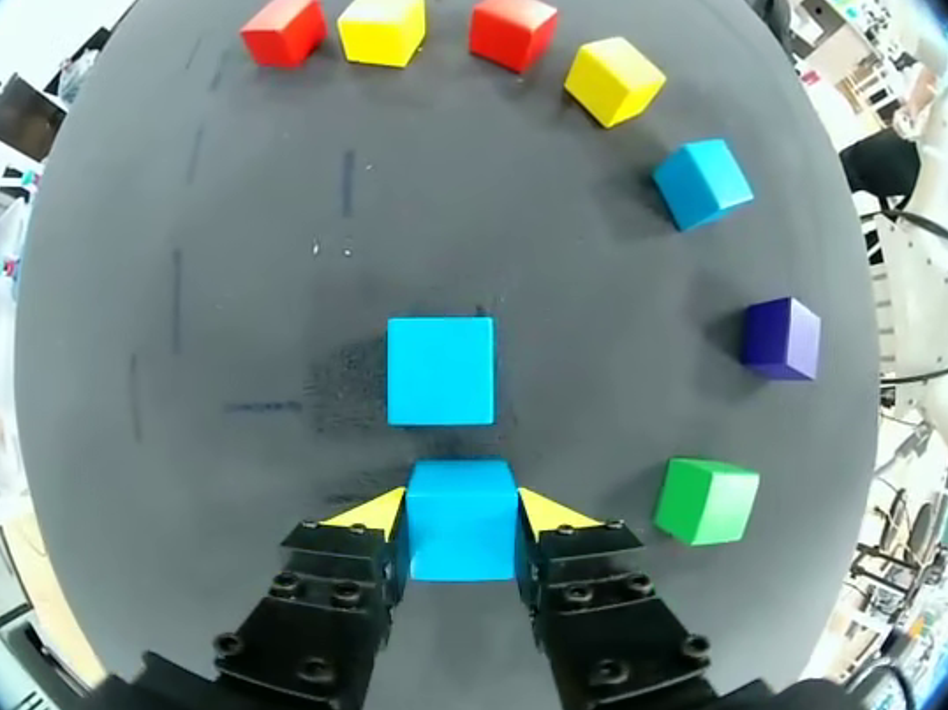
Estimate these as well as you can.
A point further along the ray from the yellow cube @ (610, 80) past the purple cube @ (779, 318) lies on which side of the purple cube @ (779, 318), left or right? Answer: right
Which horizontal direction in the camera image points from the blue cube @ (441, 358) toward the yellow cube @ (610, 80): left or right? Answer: right
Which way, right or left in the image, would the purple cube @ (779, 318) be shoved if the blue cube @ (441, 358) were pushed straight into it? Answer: right
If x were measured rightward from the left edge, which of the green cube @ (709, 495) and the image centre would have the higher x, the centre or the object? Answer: the object
